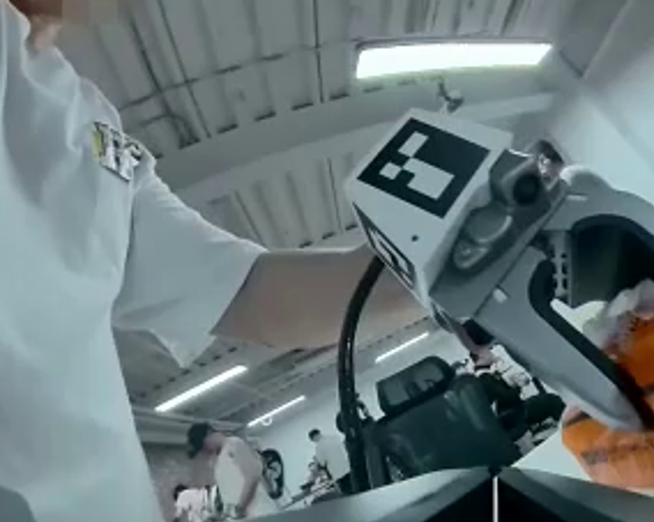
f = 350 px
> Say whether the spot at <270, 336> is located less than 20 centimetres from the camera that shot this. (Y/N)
N
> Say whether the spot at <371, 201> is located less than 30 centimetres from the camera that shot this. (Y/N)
Y
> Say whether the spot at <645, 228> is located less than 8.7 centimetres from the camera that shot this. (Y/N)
N
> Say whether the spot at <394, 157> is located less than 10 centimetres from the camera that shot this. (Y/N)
N
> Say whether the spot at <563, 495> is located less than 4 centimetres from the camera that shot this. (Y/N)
N
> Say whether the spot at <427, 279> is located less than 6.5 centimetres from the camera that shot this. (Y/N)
N
